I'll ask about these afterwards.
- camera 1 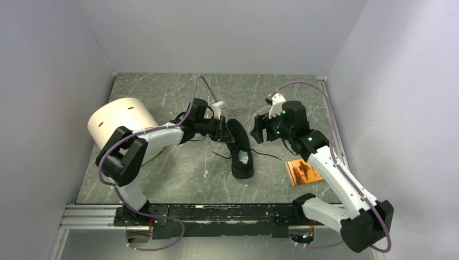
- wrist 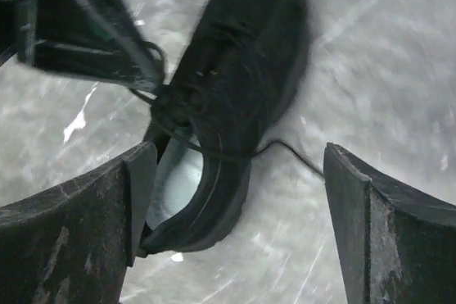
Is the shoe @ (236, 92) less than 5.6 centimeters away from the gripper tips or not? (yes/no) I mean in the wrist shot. no
